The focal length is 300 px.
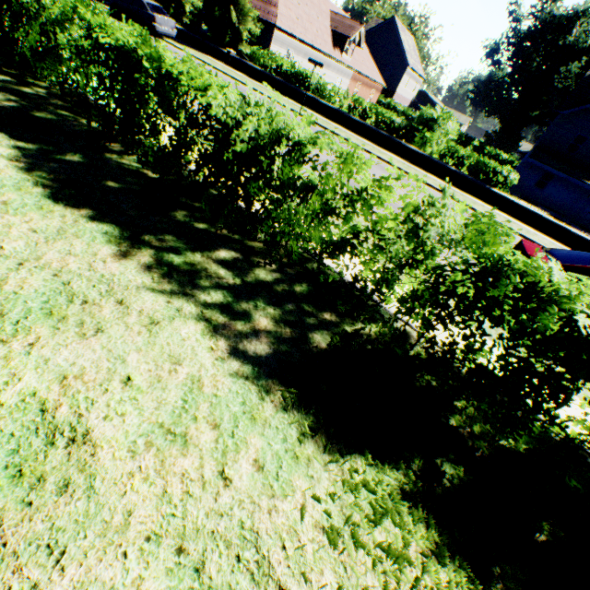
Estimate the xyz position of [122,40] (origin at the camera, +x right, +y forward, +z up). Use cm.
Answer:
(-249, 425, 367)

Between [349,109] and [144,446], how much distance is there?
21455 millimetres

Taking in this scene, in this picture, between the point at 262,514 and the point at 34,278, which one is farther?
the point at 34,278

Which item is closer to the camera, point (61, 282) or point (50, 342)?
point (50, 342)

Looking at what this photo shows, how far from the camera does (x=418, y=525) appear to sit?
7.70ft

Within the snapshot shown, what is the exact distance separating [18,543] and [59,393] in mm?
876

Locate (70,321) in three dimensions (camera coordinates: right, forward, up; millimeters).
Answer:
(-1971, 2590, -231)

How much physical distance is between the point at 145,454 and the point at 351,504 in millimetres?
1548

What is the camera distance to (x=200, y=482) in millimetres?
2043

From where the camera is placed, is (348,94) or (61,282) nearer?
(61,282)

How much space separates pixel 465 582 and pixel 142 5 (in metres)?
28.4

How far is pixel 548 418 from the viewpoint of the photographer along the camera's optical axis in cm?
279

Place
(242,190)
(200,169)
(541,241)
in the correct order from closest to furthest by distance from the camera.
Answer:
1. (242,190)
2. (200,169)
3. (541,241)

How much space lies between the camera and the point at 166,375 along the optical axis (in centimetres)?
253

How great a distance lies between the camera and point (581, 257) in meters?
5.46

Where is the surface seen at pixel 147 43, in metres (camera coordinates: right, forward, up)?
(-2.06, 4.11, 3.50)

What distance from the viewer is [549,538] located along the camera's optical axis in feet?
8.72

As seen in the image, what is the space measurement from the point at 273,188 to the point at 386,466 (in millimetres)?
3138

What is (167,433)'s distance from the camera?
86.5 inches

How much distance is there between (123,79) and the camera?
14.7 ft

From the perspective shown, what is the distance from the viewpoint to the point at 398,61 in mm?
44375

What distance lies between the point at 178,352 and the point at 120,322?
0.62 metres

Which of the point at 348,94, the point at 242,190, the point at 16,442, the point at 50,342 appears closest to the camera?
the point at 16,442
